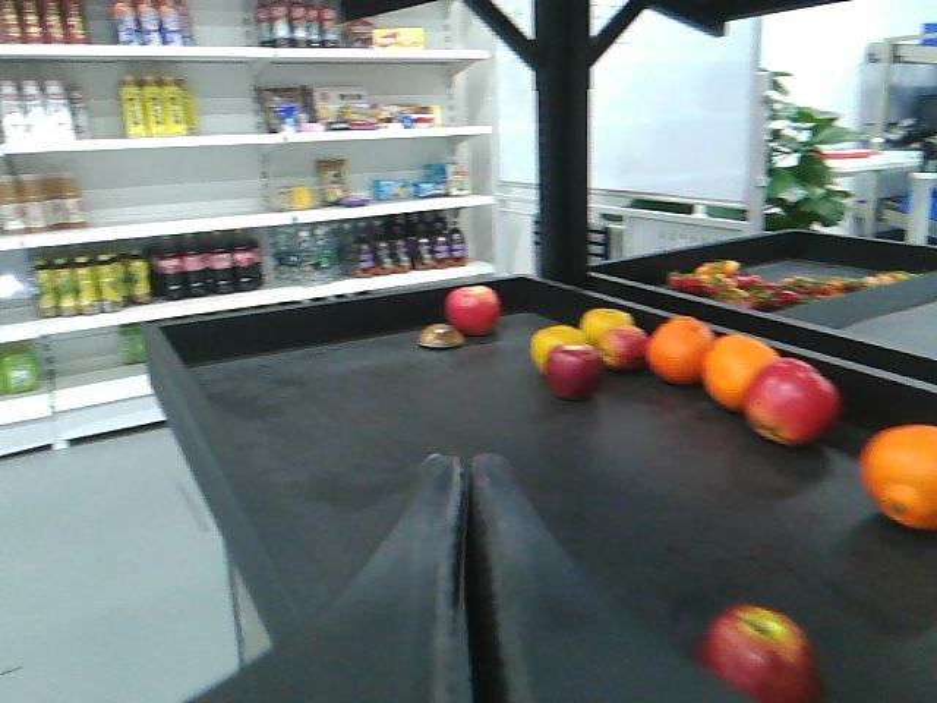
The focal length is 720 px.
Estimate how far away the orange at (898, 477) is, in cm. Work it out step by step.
True size ≈ 8.5 cm
Endpoints: (898, 426), (898, 522)
Size in pixels = 522 - 426 = 96 px
Distance from the camera = focal length · true size / size in pixels = 720 · 8.5 / 96 = 63.8 cm
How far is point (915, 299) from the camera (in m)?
1.363
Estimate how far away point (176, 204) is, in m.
2.853
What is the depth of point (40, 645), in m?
1.542
